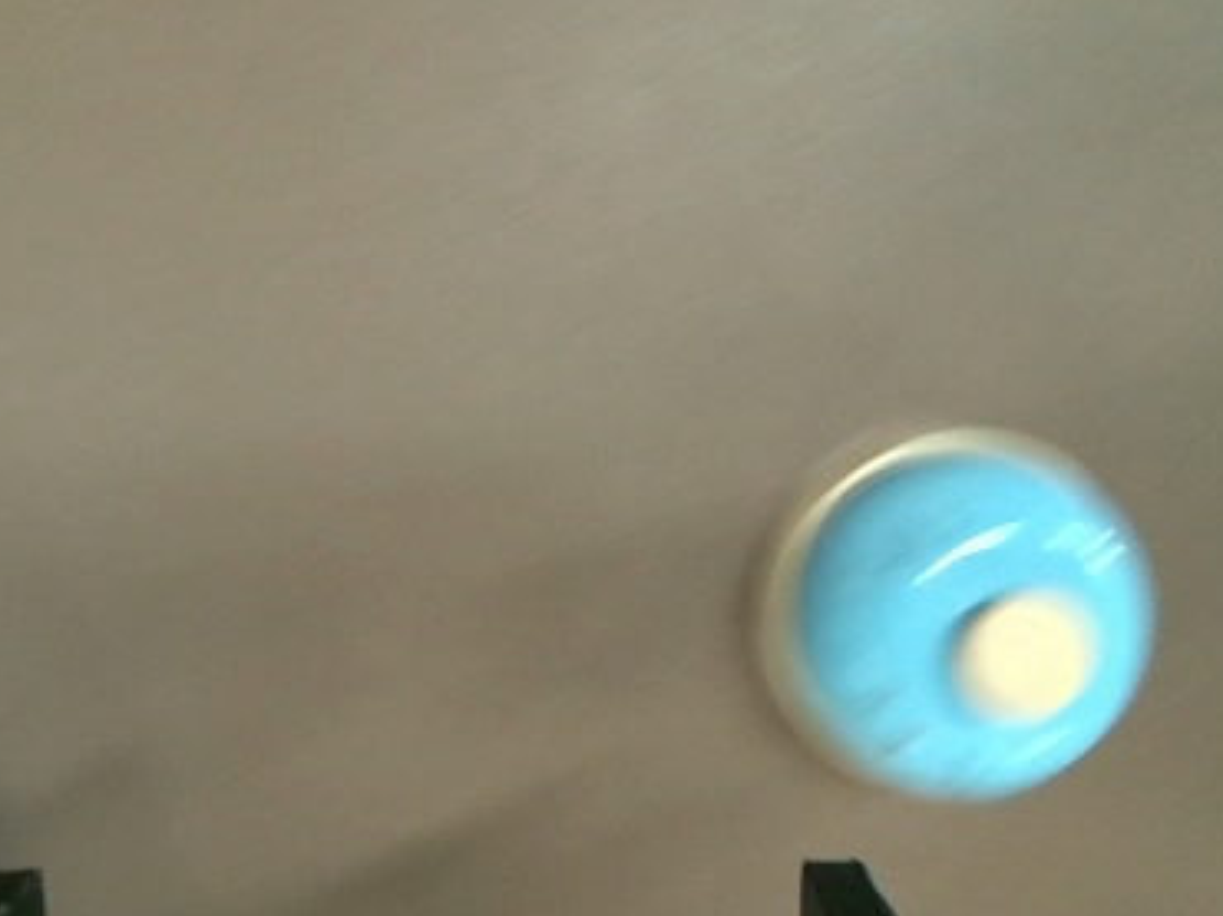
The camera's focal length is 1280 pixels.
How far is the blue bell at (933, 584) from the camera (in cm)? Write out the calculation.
True span ≈ 5.9 cm
Edges: (854, 474), (1064, 767)
Span in pixels = √((1064 − 854)² + (767 − 474)²) = 360 px
Distance from the camera = focal length × true span / span in pixels = 1280 × 5.9 / 360 = 21.0 cm
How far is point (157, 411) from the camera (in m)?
0.231
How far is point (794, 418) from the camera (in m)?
0.237
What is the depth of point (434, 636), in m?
0.237
